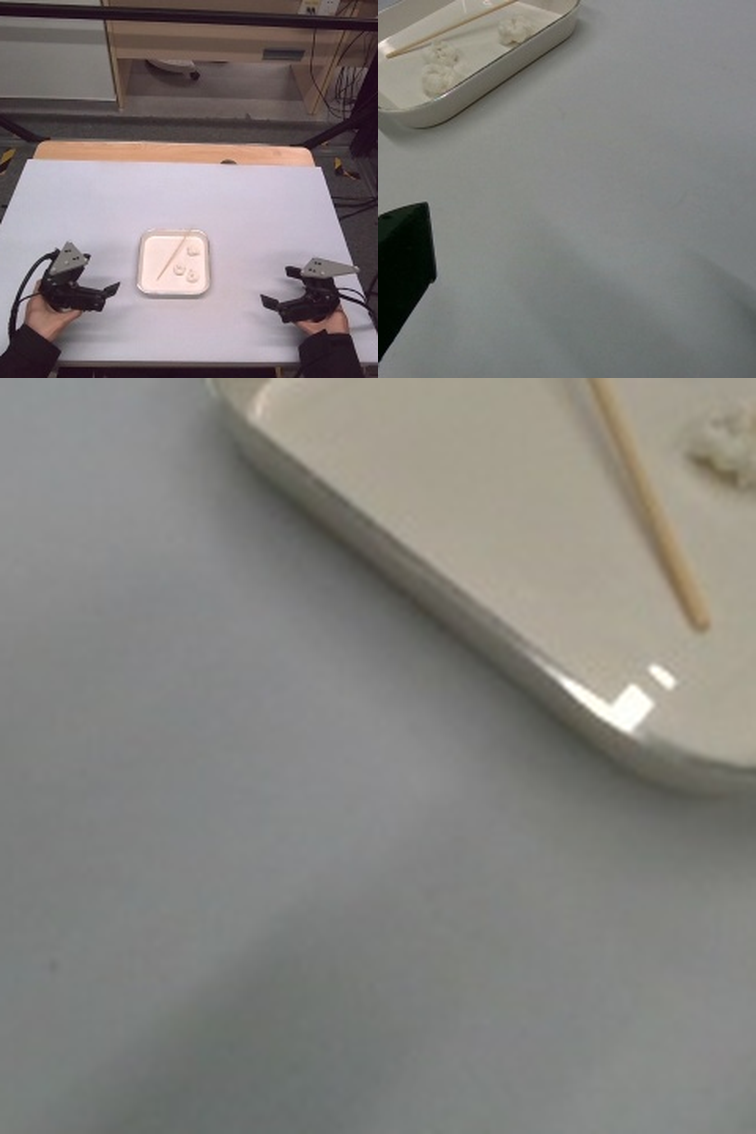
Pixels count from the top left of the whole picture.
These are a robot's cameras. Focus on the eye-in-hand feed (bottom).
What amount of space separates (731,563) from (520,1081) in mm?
114

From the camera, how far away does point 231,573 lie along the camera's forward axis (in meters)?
0.192

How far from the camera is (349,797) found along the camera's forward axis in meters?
0.167

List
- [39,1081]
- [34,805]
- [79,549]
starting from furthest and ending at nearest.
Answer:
[79,549]
[34,805]
[39,1081]

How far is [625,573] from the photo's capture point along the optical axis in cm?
19.9

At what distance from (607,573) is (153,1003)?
0.391 feet

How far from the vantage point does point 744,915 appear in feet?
0.537

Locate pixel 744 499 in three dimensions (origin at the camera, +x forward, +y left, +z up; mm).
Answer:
(213, -76, 54)

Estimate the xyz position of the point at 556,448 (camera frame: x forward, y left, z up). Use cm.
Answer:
(21.7, -3.8, 6.6)

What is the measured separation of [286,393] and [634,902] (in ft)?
0.437

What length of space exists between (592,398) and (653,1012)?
14.1cm

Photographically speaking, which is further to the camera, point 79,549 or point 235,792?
point 79,549

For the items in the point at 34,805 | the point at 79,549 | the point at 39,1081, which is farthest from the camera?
the point at 79,549

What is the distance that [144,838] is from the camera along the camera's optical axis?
159 mm

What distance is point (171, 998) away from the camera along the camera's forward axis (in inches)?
5.75

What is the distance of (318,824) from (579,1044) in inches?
2.05

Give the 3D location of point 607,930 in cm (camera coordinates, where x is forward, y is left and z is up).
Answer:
(16.0, -3.5, -2.7)

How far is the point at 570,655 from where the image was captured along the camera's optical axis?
187mm

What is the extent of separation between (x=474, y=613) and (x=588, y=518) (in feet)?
0.174

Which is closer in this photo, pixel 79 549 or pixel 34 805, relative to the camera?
pixel 34 805

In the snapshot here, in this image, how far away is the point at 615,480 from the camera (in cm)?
21.3

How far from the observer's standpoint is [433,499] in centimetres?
20.6
